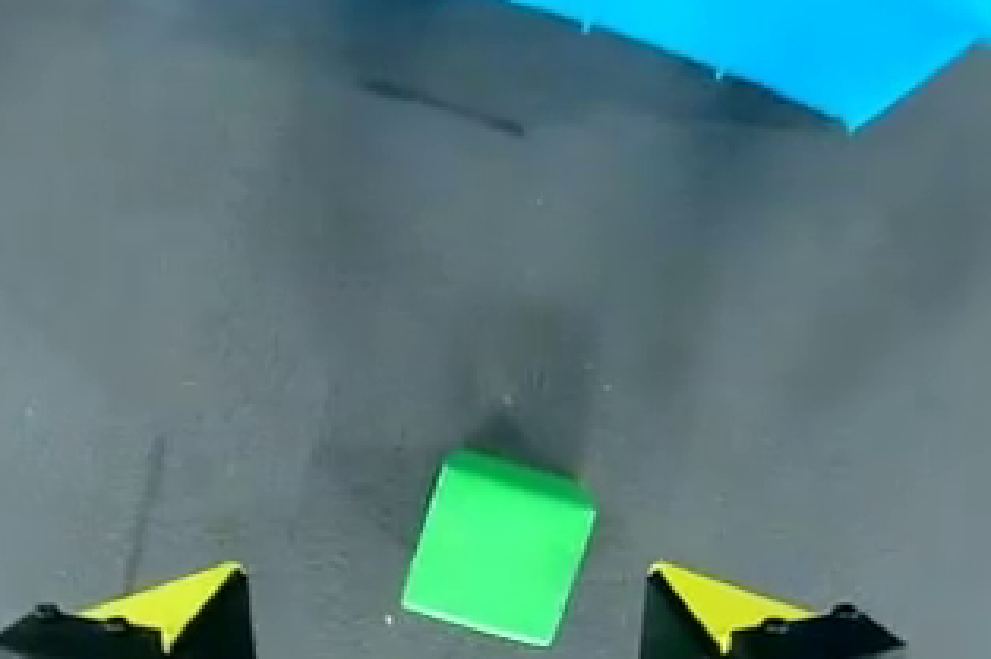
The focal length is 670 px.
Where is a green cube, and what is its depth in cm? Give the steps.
Position in the image: (506, 531)
Endpoints: (425, 526), (577, 570)
Span in pixels = sqrt((577 - 425)**2 + (570 - 526)**2) = 158 px
Physical span ~ 2.8 cm
Distance from the camera = focal length * physical span / span in pixels = 670 * 2.8 / 158 = 11.9 cm
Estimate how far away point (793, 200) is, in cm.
14.0
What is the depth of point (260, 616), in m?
0.146
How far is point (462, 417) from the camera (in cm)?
14.5
